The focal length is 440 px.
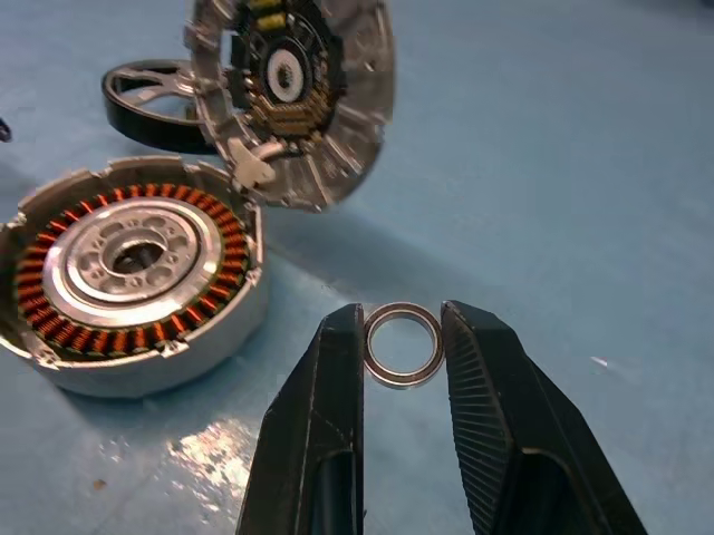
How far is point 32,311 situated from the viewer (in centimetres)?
14.4

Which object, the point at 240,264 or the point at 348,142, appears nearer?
the point at 348,142

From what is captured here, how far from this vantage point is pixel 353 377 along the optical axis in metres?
0.072

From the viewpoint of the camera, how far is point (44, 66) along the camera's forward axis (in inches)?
11.11

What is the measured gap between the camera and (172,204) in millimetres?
176

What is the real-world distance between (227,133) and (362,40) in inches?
2.86

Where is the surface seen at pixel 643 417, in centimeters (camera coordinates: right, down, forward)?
(10.7, 5.6, 16.2)

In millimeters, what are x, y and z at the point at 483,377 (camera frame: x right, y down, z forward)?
(22, 19, 73)

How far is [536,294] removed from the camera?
0.192 metres

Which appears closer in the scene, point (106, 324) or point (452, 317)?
point (452, 317)

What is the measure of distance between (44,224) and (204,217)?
0.061 m

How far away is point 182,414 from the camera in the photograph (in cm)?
15.1

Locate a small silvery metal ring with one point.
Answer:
[402,343]

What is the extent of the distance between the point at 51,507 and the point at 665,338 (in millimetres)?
232

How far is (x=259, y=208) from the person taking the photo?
171mm

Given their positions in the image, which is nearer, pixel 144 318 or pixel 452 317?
pixel 452 317

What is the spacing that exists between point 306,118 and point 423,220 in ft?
0.279

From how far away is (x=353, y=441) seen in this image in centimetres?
6.2
